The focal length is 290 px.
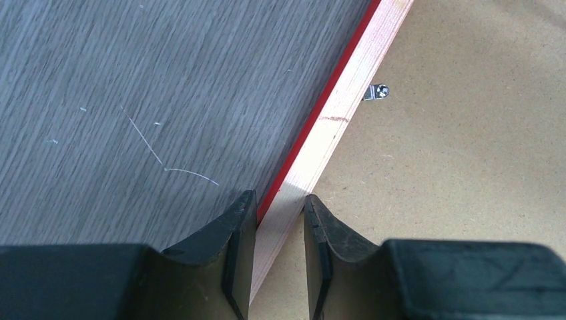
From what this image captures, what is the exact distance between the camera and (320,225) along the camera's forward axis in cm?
9.7

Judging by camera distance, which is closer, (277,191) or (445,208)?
(277,191)

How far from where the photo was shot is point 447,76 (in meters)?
0.16

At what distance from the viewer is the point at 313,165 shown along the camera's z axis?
0.462ft

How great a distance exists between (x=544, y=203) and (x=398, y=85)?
0.12 metres

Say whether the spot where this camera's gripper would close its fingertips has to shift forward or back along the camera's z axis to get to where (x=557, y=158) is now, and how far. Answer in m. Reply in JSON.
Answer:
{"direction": "forward", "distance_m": 0.026}

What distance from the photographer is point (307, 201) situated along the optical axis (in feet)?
0.41

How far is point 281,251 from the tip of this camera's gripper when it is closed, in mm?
30

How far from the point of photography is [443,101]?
160mm

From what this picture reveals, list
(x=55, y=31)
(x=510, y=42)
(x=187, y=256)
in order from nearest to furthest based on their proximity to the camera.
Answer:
1. (x=187, y=256)
2. (x=55, y=31)
3. (x=510, y=42)

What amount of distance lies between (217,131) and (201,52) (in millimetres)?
40

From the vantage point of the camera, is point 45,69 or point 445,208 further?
point 445,208

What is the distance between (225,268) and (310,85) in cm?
11.5

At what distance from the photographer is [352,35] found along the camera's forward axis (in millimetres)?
153

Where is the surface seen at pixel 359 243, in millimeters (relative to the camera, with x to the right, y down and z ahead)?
(21, 23, 80)

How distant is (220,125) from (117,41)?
2.51 inches

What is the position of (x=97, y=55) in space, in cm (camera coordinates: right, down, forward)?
(-9.0, -5.2, 13.9)

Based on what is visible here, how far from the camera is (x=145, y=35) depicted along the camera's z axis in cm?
14.1

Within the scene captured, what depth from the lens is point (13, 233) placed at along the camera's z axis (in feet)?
0.46

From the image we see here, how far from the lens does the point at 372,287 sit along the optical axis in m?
0.04

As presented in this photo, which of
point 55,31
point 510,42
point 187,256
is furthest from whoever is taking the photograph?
point 510,42

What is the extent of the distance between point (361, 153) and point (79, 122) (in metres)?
0.14

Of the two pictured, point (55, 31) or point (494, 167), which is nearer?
point (55, 31)

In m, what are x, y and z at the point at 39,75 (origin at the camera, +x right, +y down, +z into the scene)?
(-0.115, -0.041, 0.135)

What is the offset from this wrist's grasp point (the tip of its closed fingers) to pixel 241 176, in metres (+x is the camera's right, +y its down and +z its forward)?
(-0.019, -0.010, 0.006)

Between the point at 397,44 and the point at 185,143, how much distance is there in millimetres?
123

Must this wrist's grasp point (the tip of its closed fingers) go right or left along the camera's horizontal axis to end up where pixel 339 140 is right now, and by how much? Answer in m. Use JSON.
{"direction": "right", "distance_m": 0.030}
